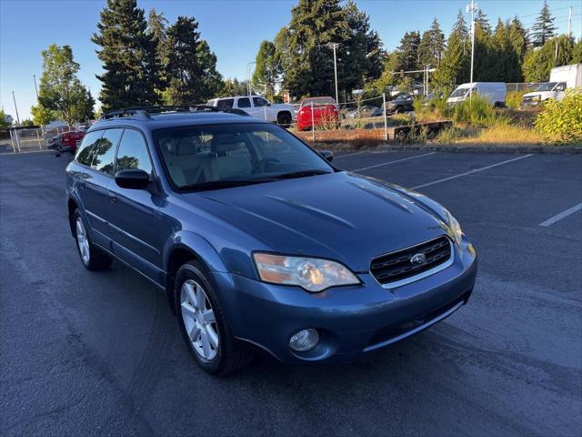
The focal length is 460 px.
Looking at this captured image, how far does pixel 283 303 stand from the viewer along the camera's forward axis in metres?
2.35

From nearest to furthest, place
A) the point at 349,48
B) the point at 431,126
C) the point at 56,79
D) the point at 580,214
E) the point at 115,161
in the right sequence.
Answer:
the point at 115,161 → the point at 580,214 → the point at 431,126 → the point at 349,48 → the point at 56,79

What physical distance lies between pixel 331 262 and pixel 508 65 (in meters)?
65.4

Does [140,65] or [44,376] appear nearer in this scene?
[44,376]

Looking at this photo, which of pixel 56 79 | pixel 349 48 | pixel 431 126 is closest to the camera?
pixel 431 126

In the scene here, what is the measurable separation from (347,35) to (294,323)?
153 feet

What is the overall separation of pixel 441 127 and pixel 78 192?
1369 cm

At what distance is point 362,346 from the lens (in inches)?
95.5

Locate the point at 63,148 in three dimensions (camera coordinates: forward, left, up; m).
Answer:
(23.73, 11.86, 3.62)

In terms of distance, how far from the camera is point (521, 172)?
942 cm

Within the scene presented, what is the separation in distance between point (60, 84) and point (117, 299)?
5940cm

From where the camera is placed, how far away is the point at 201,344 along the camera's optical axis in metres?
3.00

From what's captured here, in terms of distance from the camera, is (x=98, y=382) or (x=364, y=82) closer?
(x=98, y=382)

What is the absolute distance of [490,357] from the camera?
2.95 metres

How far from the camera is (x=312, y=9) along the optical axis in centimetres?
4466

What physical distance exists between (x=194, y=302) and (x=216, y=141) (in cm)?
146

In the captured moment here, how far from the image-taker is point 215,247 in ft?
8.71

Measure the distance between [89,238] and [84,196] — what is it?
1.51ft

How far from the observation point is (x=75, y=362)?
10.5ft

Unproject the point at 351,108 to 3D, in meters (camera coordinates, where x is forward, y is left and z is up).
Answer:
(22.23, -2.95, 5.34)

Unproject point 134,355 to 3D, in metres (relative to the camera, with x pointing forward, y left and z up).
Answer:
(3.25, 1.12, -0.98)

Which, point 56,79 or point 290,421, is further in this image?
point 56,79

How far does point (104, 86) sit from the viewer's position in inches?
1852
